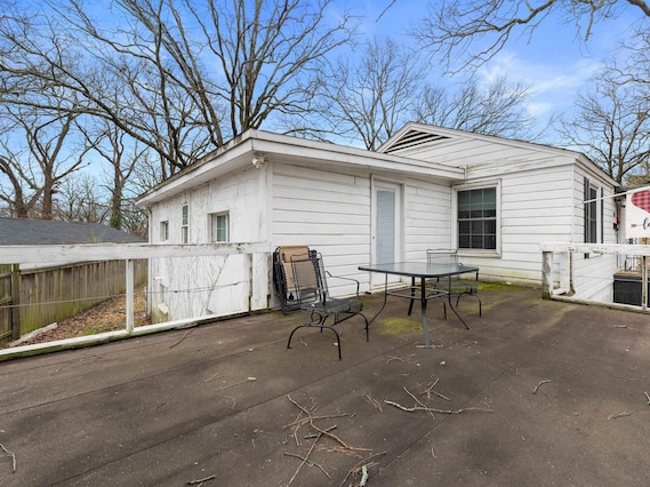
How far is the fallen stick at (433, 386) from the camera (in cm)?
218.2
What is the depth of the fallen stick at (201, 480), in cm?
137.5
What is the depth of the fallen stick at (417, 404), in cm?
204.7
